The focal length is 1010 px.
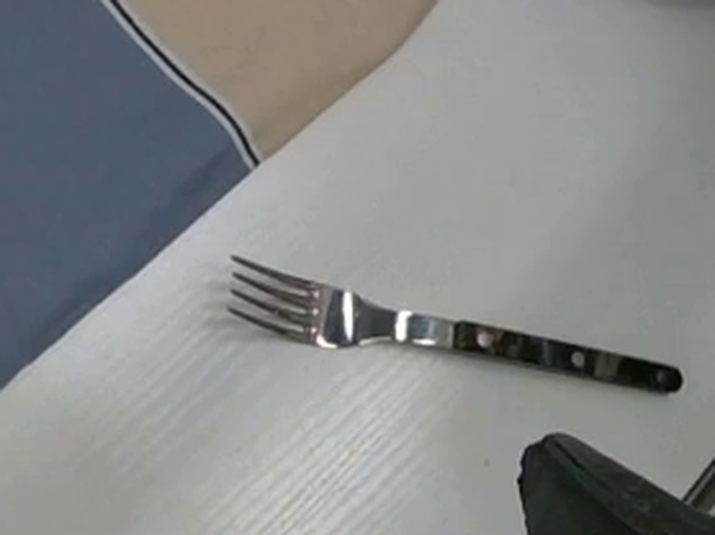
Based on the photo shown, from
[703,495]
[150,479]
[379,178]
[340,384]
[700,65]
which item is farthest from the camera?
[700,65]

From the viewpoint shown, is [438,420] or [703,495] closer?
[438,420]

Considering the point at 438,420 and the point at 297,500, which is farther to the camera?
the point at 438,420

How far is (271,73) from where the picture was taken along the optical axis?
1.297 ft

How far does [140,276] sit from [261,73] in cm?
9.5

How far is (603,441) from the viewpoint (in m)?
0.427

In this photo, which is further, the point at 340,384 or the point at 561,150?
the point at 561,150

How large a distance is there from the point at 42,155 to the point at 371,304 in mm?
134

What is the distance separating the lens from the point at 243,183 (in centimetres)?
38.2

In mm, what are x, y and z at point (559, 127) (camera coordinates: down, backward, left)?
(-61, -452, -87)

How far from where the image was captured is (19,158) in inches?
13.60

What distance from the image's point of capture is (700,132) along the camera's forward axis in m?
0.487

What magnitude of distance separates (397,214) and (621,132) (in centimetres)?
12.4

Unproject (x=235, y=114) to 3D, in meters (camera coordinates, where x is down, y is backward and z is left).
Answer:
(-0.058, -0.385, 0.047)

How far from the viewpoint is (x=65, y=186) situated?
0.350 metres

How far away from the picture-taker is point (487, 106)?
0.438m

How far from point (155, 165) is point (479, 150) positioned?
141 millimetres

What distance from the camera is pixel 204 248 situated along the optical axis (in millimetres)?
370

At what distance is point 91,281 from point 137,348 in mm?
28

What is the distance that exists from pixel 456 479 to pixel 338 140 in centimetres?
14.2

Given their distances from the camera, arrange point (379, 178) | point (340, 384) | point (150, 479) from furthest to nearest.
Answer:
point (379, 178), point (340, 384), point (150, 479)

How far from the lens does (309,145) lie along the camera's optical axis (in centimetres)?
39.8

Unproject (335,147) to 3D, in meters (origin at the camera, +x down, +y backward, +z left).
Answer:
(-0.047, -0.402, 0.009)
